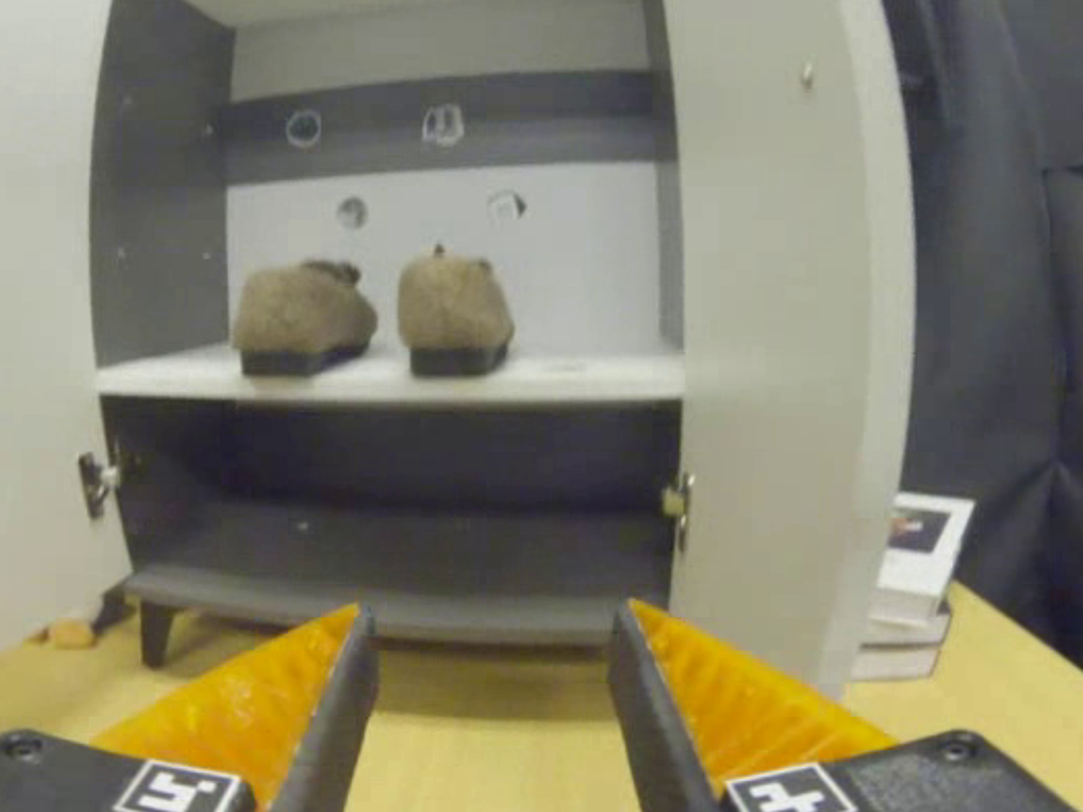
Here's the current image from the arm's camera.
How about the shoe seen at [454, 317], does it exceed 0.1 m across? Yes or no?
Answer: No.
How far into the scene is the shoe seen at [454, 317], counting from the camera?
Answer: The shoe seen at [454, 317] sits about 40.5 cm away.
